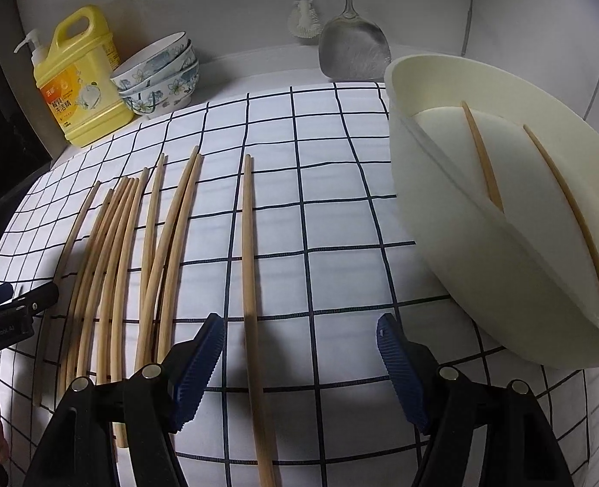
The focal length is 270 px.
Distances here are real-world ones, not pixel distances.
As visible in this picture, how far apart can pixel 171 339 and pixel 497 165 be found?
0.868 ft

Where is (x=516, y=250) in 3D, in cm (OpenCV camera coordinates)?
(7.1, 0.1, 6.5)

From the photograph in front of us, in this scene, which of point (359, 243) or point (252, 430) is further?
point (359, 243)

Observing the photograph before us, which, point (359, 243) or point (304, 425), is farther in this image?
point (359, 243)

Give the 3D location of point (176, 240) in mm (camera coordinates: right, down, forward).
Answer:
(-84, -2, 168)

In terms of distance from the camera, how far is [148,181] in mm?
219

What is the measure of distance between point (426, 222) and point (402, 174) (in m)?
0.032

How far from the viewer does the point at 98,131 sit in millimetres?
297

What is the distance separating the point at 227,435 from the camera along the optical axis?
0.335 ft

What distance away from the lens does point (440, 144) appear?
6.99 inches

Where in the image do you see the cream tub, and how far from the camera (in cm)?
(463, 239), 9.2 cm

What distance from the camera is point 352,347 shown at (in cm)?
12.5

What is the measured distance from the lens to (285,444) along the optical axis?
0.099 meters

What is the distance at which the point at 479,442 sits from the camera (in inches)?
3.29

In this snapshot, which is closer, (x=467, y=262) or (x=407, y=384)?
(x=407, y=384)

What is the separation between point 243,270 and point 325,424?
0.097 meters

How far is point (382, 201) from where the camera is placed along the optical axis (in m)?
0.178

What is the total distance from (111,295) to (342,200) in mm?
179
